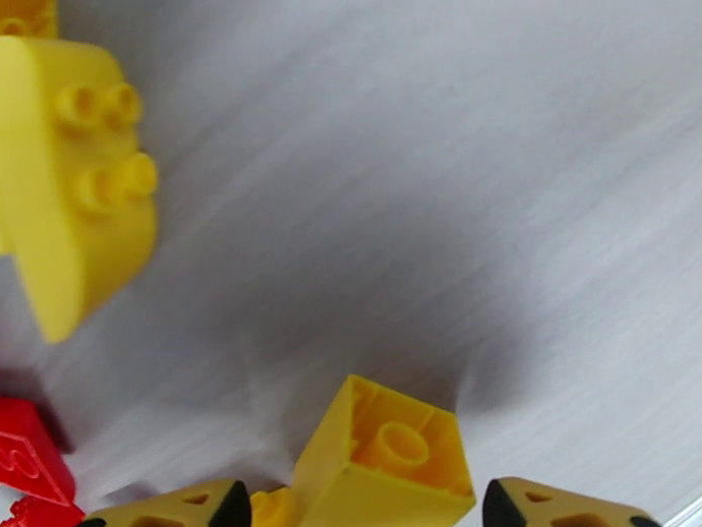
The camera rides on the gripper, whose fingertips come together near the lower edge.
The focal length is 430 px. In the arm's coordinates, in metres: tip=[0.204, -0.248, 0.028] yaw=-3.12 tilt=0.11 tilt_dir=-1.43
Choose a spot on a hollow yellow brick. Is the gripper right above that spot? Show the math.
Hollow yellow brick: at (379, 478)
Where the gripper would land: (364, 509)
Error right in the image ~ 0.002 m
Error up in the image ~ 0.019 m
Image right, in the arm's axes = (cos(yaw), sin(yaw)) = (cos(-3.12), sin(-3.12)) = (-1.000, -0.022)
Image up, in the arm's axes = (-sin(yaw), cos(yaw)) = (0.022, -1.000)
Move = error right * image right + error up * image up = 0.002 * (-1.000, -0.022) + 0.019 * (0.022, -1.000) = (-0.002, -0.019) m
Goal = tip + move = (0.204, -0.248) + (-0.002, -0.019) = (0.202, -0.267) m
Distance to move = sqrt((-0.002)**2 + (-0.019)**2) = 0.019 m
Lined up (within 0.02 m)? 0.019 < 0.02, so yes
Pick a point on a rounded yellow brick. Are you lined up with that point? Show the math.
Rounded yellow brick: at (66, 173)
Where the gripper would land: (364, 509)
Error right in the image ~ -0.049 m
Error up in the image ~ 0.077 m
Image right, in the arm's axes = (cos(yaw), sin(yaw)) = (cos(-3.12), sin(-3.12)) = (-1.000, -0.022)
Image up, in the arm's axes = (-sin(yaw), cos(yaw)) = (0.022, -1.000)
Move = error right * image right + error up * image up = -0.049 * (-1.000, -0.022) + 0.077 * (0.022, -1.000) = (0.051, -0.076) m
Goal = tip + move = (0.204, -0.248) + (0.051, -0.076) = (0.255, -0.324) m
Distance to move = sqrt(0.051**2 + (-0.076)**2) = 0.092 m
Lined up (within 0.02 m)? 0.092 >= 0.02, so no
